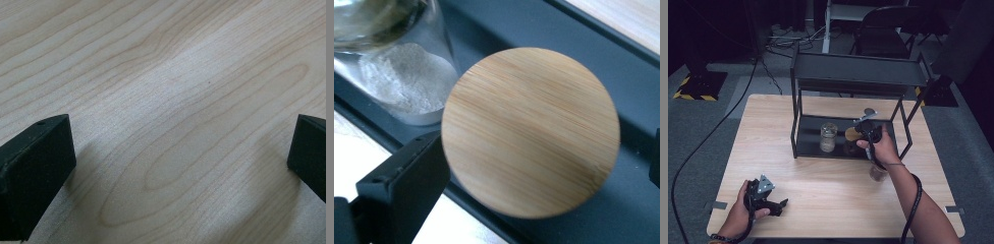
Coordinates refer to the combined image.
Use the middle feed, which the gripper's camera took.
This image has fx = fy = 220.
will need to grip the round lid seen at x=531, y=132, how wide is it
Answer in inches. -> 2.7 inches
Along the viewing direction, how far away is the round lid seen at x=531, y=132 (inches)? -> 3.3 inches
